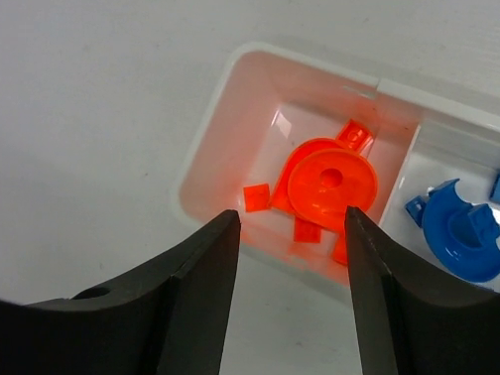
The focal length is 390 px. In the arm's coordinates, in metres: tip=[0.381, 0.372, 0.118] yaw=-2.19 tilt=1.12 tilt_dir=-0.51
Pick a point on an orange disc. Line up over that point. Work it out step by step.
Orange disc: at (333, 181)
Where the gripper would land: (321, 229)
Gap right in the picture ≈ 0.006 m
Gap up in the picture ≈ 0.026 m
Picture right, in the arm's axes = (cos(yaw), sin(yaw)) = (cos(-2.19), sin(-2.19)) = (-0.580, -0.814)
Picture up, in the arm's axes = (-sin(yaw), cos(yaw)) = (0.814, -0.580)
Move = gap right × picture right + gap up × picture up = 0.006 × (-0.580, -0.814) + 0.026 × (0.814, -0.580) = (0.018, -0.020) m
New position = tip + move = (0.381, 0.372) + (0.018, -0.020) = (0.399, 0.352) m
Length of the move = √(0.018² + (-0.020)²) = 0.027 m
Lined up already (within 0.02 m)? 0.027 ≥ 0.02, so no
